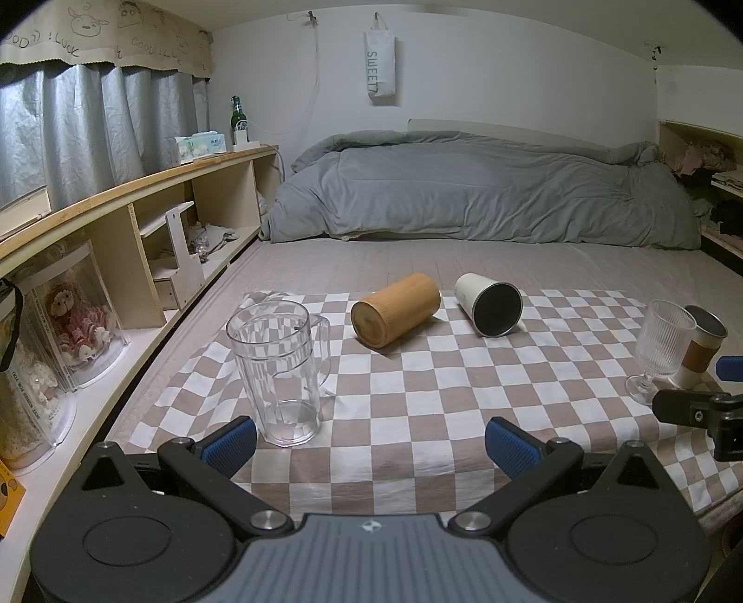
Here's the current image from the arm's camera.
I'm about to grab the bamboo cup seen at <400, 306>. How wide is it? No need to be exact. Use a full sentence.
Side to side, the width of the bamboo cup seen at <400, 306> is about 66 mm.

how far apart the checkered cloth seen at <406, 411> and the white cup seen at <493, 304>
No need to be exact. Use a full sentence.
A string stretched from the checkered cloth seen at <406, 411> to the white cup seen at <493, 304> would measure 215 mm.

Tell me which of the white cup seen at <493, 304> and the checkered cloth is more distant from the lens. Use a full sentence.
Between the checkered cloth and the white cup seen at <493, 304>, the one that lies farther from the camera is the white cup.

